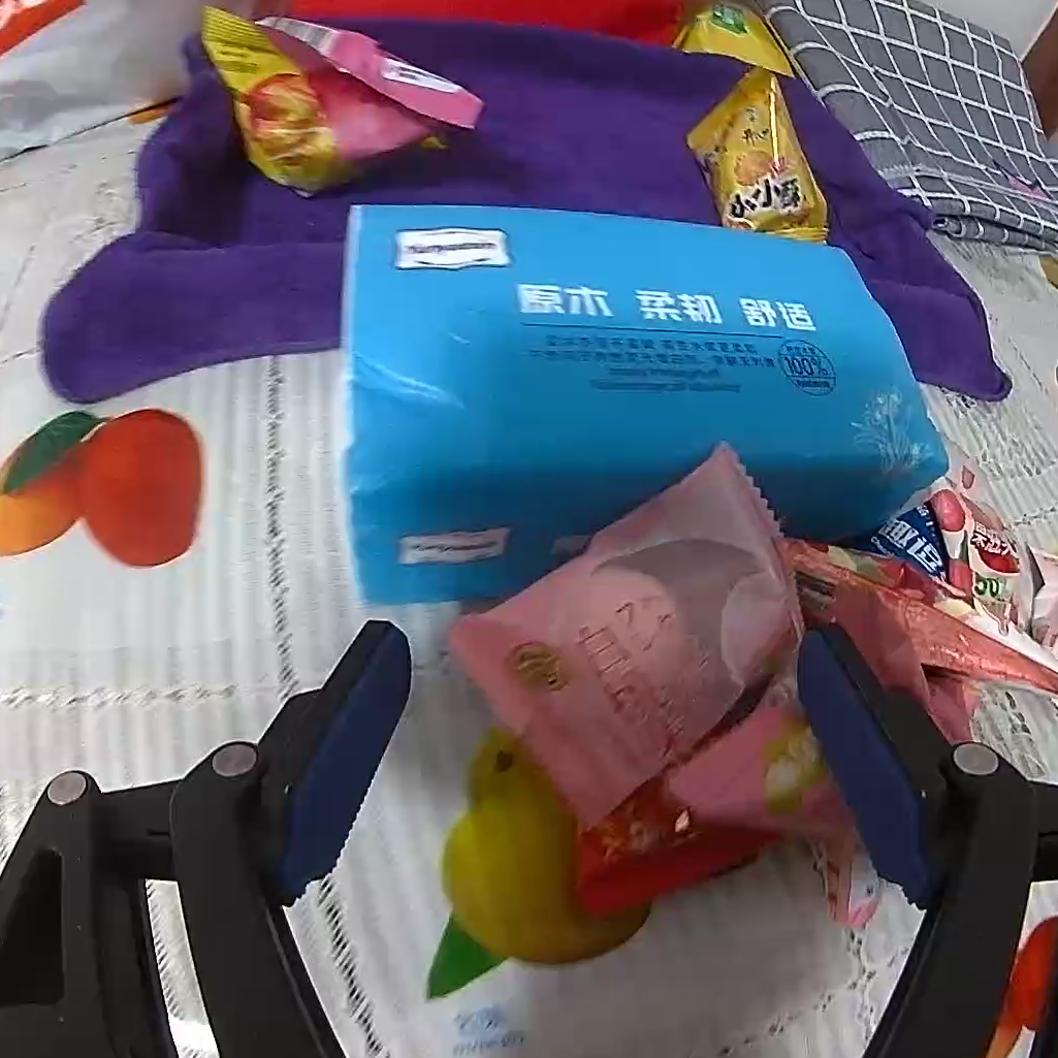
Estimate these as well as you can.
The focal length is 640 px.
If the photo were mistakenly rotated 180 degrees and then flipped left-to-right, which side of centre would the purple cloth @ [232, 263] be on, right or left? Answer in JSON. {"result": "left"}
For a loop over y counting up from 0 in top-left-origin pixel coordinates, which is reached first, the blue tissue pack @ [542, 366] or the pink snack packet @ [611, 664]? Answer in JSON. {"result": "the blue tissue pack"}
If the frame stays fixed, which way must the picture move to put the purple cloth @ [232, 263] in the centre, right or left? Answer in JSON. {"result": "right"}
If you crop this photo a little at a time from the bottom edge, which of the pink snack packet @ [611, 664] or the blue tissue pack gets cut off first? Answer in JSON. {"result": "the pink snack packet"}
